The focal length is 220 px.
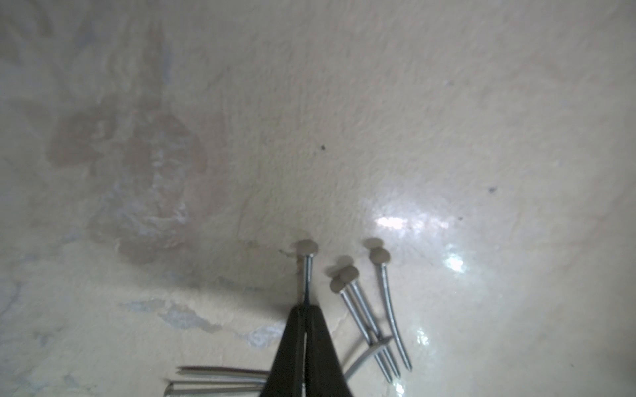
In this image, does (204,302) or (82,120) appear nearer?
(82,120)

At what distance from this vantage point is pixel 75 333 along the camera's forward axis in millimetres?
99

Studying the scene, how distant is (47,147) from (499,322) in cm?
16.7

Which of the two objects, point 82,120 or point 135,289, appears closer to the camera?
point 82,120

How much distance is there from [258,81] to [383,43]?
29mm

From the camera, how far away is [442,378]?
110 millimetres

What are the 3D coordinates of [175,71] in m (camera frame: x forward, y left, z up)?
(0.052, 0.031, 0.027)

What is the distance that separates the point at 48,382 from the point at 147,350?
2.86 inches

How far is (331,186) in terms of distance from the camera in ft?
0.211

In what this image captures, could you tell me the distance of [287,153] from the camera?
6.0 cm

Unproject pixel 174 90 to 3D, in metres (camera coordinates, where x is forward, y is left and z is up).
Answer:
(0.053, 0.032, 0.023)

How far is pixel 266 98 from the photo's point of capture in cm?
5.4

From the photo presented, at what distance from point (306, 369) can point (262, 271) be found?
36mm

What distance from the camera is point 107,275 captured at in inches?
3.31

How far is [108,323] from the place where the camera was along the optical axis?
0.097 m

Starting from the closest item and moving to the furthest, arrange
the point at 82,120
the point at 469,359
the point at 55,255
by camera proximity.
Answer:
the point at 82,120, the point at 55,255, the point at 469,359

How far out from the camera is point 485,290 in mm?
84

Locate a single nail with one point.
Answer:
(307,275)
